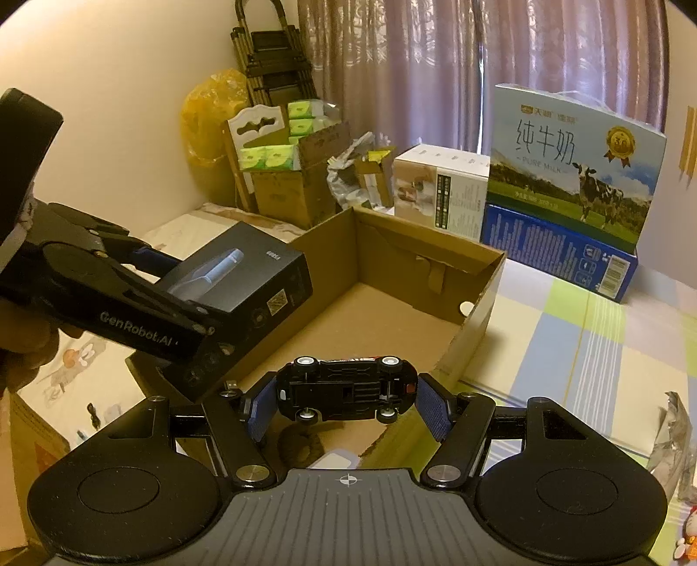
Tell which is farther away: point (251, 99) or point (141, 318). point (251, 99)
Distance of point (317, 419) from the lens? 12.9 cm
Depth estimate for point (283, 167), please. 107.0 cm
i need the depth for point (414, 263) 40.3 cm
Report the depth value at point (366, 242). 44.1 cm
